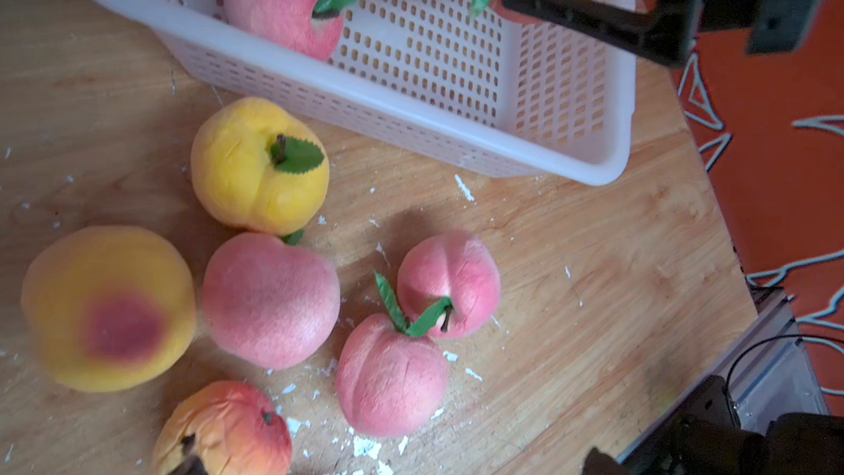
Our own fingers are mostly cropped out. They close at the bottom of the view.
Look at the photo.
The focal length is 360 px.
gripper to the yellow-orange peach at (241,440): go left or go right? left
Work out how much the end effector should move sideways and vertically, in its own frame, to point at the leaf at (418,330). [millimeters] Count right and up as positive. (+22, -45)
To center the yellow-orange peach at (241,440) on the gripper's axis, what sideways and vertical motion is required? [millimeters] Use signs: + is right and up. (-74, -69)
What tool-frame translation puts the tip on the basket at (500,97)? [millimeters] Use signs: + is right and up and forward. (+115, +72, +323)
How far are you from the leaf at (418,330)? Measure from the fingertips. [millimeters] 135
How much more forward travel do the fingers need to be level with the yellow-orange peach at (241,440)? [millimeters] 67
